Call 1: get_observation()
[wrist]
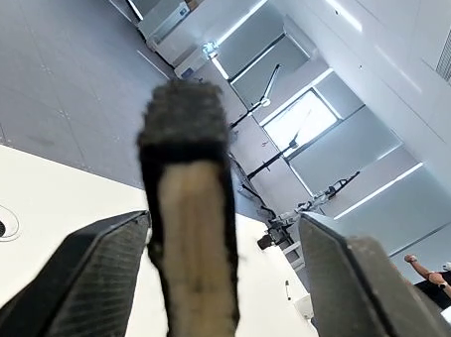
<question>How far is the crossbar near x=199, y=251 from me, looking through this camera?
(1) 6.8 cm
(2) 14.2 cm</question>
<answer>1</answer>
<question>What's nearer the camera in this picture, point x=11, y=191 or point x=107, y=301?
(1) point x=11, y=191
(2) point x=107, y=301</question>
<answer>2</answer>
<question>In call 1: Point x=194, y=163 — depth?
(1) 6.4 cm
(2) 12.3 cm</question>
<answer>1</answer>
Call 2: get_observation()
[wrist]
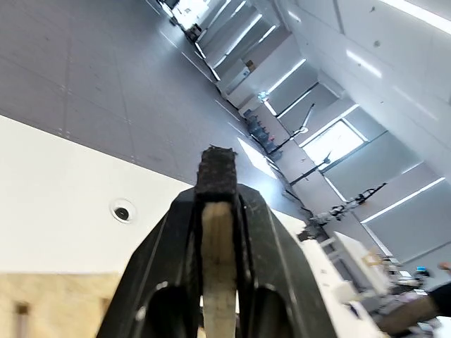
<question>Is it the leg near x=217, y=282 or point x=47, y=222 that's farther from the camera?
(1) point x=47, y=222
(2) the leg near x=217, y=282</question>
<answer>1</answer>
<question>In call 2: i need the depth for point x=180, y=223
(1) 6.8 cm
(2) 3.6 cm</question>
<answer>1</answer>
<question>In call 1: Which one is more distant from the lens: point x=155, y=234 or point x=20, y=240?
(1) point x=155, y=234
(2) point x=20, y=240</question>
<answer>2</answer>
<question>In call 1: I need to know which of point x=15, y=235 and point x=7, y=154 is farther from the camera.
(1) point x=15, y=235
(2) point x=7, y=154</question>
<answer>2</answer>
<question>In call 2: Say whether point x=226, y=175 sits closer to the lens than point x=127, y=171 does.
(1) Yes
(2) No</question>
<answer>1</answer>
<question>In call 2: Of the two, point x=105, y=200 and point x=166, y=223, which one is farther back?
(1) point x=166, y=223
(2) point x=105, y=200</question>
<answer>2</answer>
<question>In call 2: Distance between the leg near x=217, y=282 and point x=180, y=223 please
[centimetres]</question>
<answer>2.6 cm.</answer>
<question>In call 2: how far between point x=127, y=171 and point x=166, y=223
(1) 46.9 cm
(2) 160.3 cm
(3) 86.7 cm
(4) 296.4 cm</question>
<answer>1</answer>
